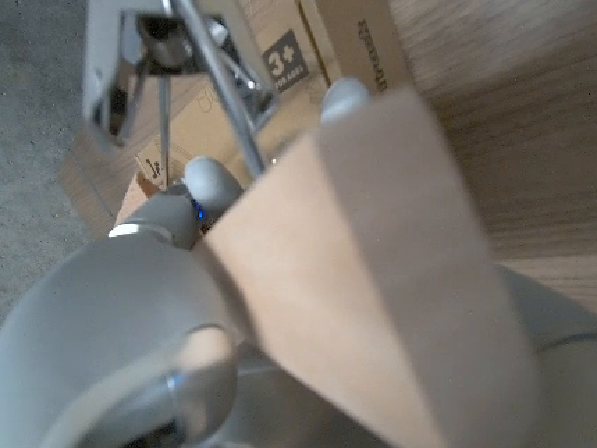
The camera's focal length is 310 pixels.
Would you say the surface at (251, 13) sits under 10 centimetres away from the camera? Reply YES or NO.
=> NO
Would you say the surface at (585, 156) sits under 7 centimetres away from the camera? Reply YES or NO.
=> NO
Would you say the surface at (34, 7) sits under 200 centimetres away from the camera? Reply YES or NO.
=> YES
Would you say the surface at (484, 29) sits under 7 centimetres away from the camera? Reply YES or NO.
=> NO
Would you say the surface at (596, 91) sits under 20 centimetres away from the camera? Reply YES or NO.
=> YES
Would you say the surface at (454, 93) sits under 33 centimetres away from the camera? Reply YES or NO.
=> YES
